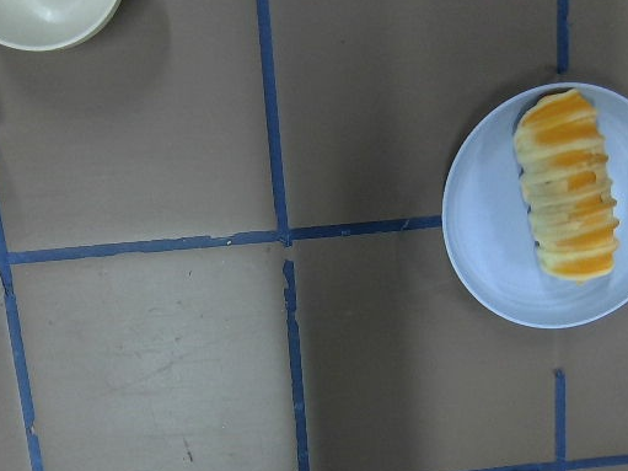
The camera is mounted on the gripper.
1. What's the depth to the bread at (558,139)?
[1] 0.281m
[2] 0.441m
[2]
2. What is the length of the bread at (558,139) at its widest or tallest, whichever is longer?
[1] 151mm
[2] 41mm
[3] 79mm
[1]
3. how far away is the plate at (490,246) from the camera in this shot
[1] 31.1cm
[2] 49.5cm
[2]
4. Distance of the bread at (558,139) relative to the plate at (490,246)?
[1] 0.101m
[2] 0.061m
[1]
